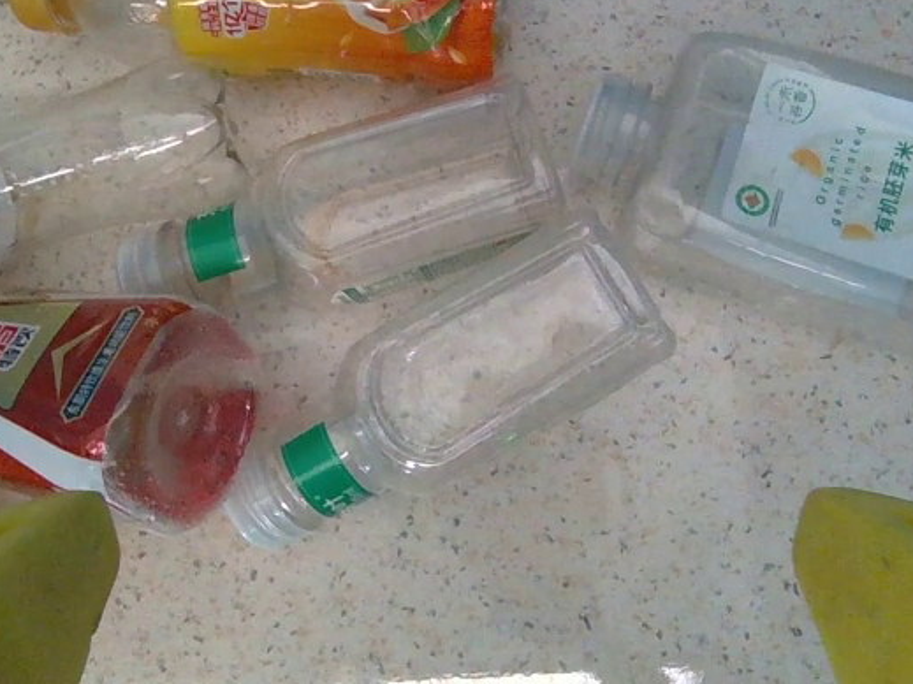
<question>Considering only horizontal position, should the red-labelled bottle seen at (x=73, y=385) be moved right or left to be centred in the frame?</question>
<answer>right</answer>
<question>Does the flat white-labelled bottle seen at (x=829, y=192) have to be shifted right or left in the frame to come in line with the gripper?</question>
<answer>left</answer>
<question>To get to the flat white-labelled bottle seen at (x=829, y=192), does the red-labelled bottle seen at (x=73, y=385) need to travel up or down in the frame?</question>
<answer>up</answer>
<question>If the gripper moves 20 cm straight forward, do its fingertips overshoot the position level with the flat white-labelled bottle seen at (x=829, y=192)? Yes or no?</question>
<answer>yes</answer>
